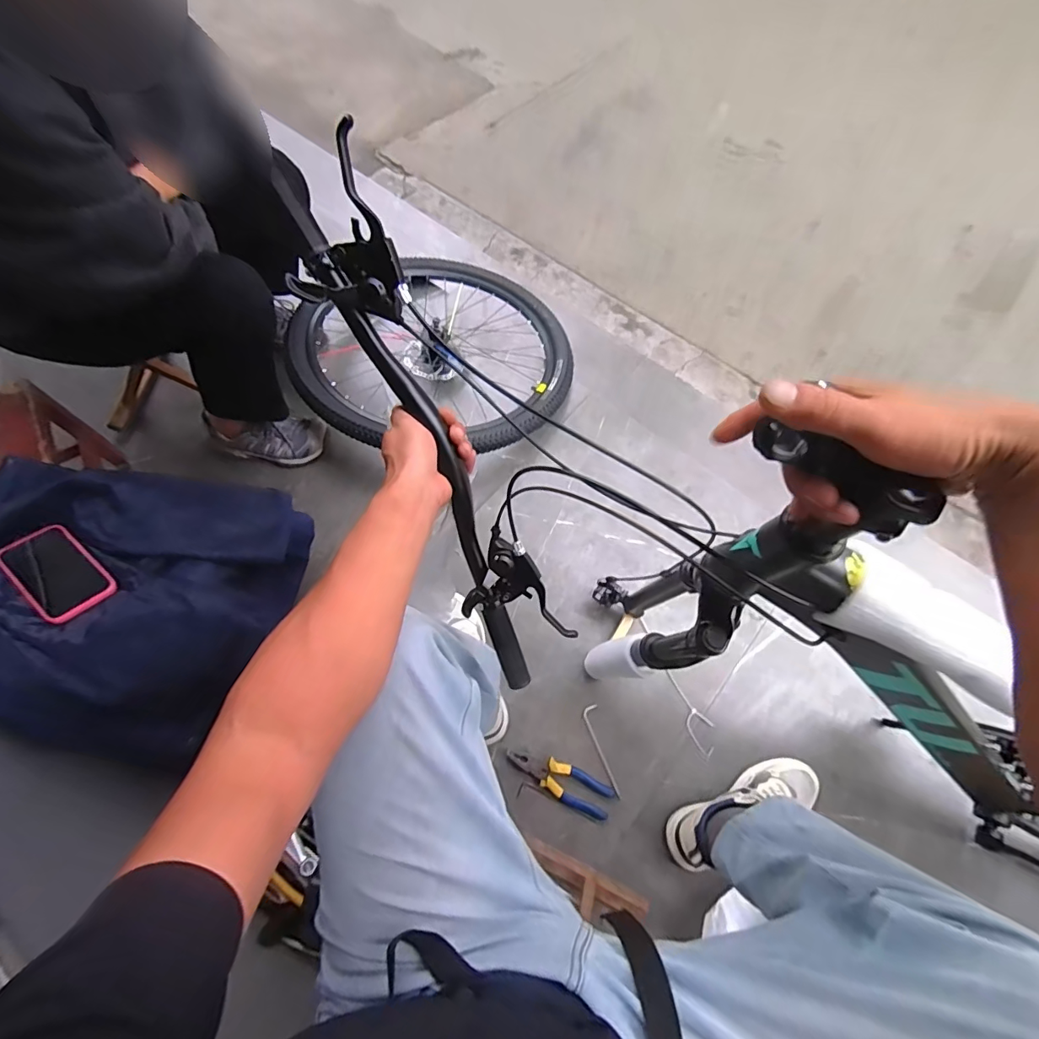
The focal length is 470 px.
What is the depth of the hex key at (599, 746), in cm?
86.2
